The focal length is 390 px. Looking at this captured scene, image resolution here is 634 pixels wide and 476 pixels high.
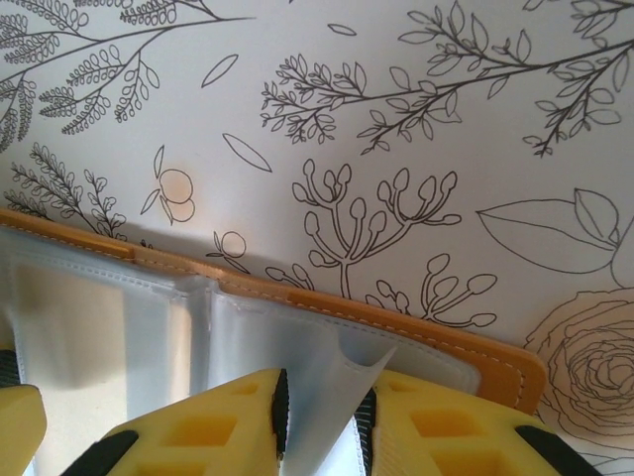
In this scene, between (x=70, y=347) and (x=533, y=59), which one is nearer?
(x=533, y=59)

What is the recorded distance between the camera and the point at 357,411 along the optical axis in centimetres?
9.3

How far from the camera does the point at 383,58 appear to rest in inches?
2.95

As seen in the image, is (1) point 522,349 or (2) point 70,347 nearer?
(1) point 522,349

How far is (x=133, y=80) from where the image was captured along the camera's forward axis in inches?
3.60

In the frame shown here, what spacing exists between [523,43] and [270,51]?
0.048 m

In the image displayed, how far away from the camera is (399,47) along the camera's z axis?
0.074 meters

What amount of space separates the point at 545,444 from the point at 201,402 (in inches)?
2.28

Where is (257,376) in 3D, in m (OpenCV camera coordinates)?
(-0.014, 0.030, 0.083)

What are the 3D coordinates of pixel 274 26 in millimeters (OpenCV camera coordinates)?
(-9, -43, 79)

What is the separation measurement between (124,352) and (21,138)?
2.60 inches

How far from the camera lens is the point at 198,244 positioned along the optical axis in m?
0.099

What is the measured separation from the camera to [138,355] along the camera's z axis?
0.357 ft

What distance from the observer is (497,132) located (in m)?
0.073

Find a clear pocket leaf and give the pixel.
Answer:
[327,388]

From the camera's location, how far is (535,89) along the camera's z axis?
69 mm
